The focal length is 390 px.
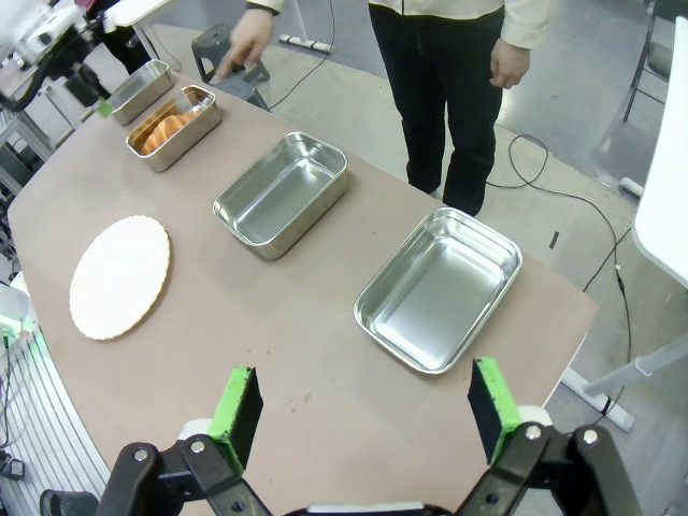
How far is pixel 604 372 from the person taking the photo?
1132 mm

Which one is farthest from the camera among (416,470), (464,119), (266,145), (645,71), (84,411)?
(645,71)

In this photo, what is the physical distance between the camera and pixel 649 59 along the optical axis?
127.9 centimetres

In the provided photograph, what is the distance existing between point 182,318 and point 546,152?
5.682 feet

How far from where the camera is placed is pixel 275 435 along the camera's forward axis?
1.393ft

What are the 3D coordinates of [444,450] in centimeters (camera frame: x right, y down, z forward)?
(10.9, 20.3, 38.3)

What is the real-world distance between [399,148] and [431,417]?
1.580 metres

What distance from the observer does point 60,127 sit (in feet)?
9.216

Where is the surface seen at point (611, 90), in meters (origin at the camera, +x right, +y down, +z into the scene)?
(1.572, -1.032, 1.743)

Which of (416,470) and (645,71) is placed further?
(645,71)

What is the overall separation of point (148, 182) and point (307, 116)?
1530mm

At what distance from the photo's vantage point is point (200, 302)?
0.527m

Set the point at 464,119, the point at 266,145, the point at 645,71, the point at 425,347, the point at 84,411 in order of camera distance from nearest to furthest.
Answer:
the point at 425,347 → the point at 84,411 → the point at 266,145 → the point at 464,119 → the point at 645,71

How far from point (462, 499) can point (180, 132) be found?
28.13 inches

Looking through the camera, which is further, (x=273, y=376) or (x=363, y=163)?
(x=363, y=163)

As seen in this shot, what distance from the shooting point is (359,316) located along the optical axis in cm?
42.8

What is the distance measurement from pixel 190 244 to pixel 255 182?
0.142 metres

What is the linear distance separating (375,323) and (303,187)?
0.244 metres

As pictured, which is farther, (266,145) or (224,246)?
(266,145)

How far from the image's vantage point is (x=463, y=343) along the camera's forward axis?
1.336 feet

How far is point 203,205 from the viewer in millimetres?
613

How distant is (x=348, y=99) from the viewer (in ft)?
6.697

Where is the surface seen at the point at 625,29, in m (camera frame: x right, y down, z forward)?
(2.187, -1.842, 2.035)
